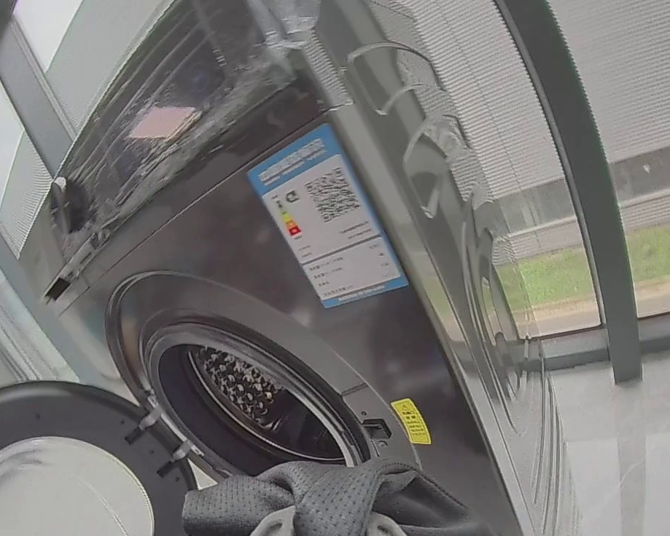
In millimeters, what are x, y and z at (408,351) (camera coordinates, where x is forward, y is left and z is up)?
(261, -52, -58)

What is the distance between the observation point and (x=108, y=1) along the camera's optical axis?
3.207 feet

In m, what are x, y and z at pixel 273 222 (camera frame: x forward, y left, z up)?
(0.256, 0.042, 0.031)

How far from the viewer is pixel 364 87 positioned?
0.246 meters

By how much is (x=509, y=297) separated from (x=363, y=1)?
36.9 centimetres

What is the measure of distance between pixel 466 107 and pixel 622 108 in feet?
1.013

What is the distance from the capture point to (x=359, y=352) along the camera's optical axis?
28.2cm

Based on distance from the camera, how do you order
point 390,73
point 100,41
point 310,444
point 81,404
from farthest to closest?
1. point 100,41
2. point 310,444
3. point 81,404
4. point 390,73

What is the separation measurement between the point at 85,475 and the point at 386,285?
509 mm

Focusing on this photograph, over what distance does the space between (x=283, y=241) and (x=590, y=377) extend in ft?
2.869

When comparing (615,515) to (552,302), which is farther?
(552,302)

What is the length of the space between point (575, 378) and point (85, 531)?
1058 millimetres

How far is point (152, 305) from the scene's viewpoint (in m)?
0.394

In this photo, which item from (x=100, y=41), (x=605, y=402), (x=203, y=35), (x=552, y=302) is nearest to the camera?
(x=203, y=35)

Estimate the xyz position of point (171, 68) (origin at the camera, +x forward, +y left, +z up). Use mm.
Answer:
(227, 106, 135)

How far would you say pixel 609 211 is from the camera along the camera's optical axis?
0.601m

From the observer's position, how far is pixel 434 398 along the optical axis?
273mm

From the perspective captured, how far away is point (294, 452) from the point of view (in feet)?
1.845

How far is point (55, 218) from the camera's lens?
35.4cm

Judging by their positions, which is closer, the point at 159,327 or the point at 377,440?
the point at 377,440

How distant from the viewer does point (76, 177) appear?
329 mm

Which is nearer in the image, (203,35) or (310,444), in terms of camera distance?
(203,35)

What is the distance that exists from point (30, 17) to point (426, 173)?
179.5cm
